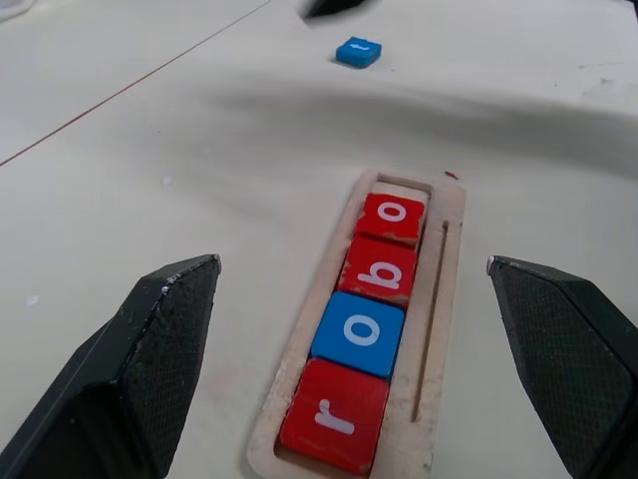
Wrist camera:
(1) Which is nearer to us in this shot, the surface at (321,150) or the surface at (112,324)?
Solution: The closer one is the surface at (112,324).
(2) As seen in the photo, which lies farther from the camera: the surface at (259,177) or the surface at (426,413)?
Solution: The farther one is the surface at (259,177).
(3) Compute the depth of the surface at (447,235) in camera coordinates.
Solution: Roughly 197 millimetres.
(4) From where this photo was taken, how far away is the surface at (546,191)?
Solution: Looks like 226 millimetres.
